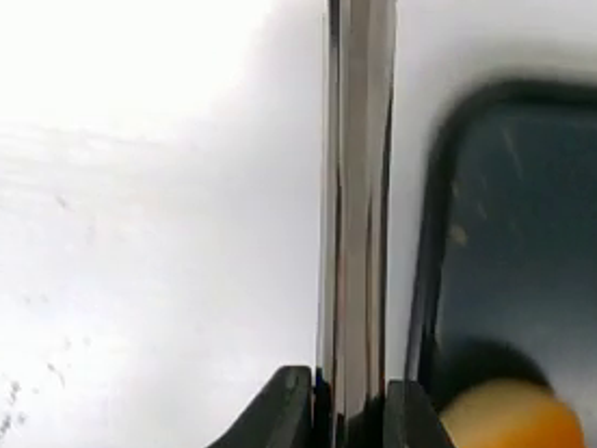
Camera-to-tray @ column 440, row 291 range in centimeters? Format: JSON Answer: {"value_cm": 37.1}
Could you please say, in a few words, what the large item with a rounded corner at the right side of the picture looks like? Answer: A dark, black-rimmed tray
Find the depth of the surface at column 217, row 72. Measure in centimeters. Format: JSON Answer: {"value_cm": 35.2}
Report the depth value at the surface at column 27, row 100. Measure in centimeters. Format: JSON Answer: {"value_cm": 35.4}
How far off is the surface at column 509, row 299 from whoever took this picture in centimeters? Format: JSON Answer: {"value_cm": 37.3}
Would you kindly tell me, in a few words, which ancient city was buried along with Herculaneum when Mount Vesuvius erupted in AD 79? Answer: Pompeii
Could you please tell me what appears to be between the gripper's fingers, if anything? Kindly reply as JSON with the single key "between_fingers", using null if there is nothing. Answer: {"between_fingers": "long shiny metal object"}
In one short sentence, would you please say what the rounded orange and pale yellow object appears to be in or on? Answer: The rounded orange and pale yellow object appears to be in a dark tray.
